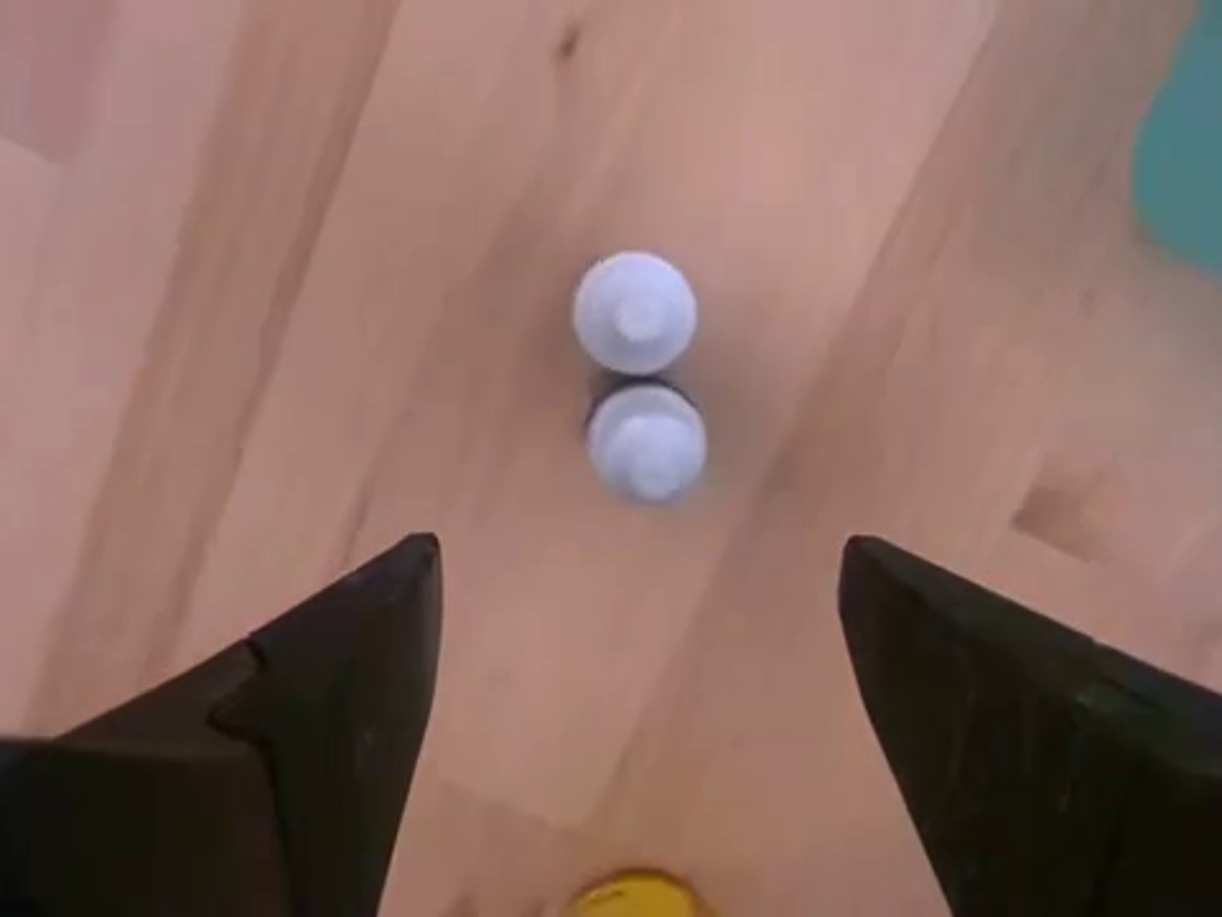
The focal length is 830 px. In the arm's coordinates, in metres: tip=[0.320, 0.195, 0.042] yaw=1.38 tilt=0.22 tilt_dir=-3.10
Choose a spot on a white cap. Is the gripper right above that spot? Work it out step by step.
White cap: at (637, 301)
Where the gripper would land: (624, 518)
Error right in the image ≈ 0.000 m
Error up in the image ≈ 0.039 m
Image right, in the arm's axes = (cos(yaw), sin(yaw)) = (cos(1.38), sin(1.38)) = (0.190, 0.982)
Image up, in the arm's axes = (-sin(yaw), cos(yaw)) = (-0.982, 0.190)
Move = error right * image right + error up * image up = 0.000 * (0.190, 0.982) + 0.039 * (-0.982, 0.190) = (-0.038, 0.007) m
Target = tip + move = (0.320, 0.195) + (-0.038, 0.007) = (0.282, 0.202) m
Length of the move = sqrt((-0.038)^2 + 0.007^2) = 0.039 m
Lined up (within 0.02 m)? 0.039 >= 0.02, so no
